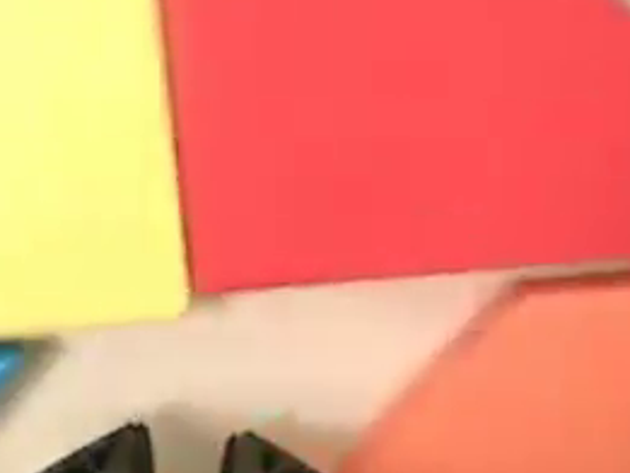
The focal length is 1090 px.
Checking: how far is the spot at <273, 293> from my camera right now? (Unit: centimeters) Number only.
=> 12.5
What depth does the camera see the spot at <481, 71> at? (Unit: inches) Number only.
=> 4.5
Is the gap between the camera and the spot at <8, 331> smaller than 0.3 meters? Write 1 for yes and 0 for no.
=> 1
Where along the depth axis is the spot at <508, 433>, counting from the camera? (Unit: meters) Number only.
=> 0.129
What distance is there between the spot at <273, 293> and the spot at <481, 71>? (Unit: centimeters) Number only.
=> 3.3
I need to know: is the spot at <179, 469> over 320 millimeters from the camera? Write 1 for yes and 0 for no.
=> 0
